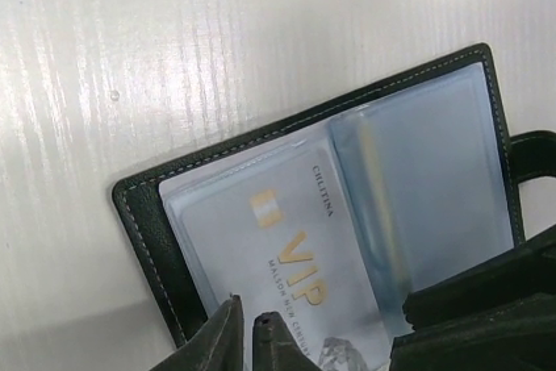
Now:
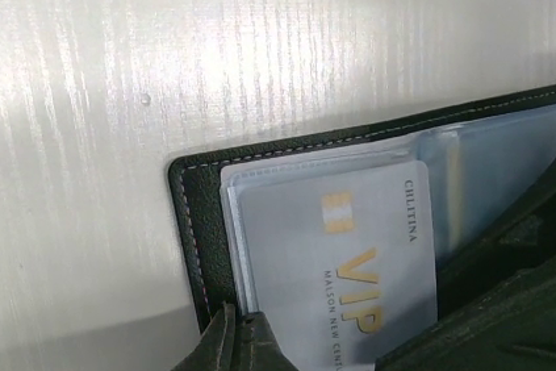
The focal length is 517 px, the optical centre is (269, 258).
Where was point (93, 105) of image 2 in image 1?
[68, 100]
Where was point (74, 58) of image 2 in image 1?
[50, 60]
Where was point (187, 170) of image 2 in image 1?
moved
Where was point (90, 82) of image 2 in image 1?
[64, 80]
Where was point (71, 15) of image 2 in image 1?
[46, 22]
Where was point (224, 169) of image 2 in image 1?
moved
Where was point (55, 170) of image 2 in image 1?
[36, 159]
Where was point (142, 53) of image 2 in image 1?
[110, 54]
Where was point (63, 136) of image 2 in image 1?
[42, 128]
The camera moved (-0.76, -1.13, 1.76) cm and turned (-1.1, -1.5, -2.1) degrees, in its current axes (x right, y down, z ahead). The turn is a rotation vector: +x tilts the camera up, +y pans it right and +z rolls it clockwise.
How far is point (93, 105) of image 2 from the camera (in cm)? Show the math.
Same point in image 1: (68, 100)
Lens distortion: small
Without the rotation = (68, 100) rotated by (1.1, 1.5, 2.1) degrees = (88, 84)
Shift in y = 84 - 105 = -21 px
Pixels from centre = 84 - 258 = -174 px
Depth = (focal length · move down - pixels from centre · move ahead) / shift = (517 · (-1.13) - (-174) · 1.76) / (-21) = (-584.21 - (-306.24)) / (-21) = -277.97 / (-21) = 13.2 cm
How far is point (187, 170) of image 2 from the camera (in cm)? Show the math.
Same point in image 1: it moved, so can't triangulate
Depth ≈ 14.0 cm
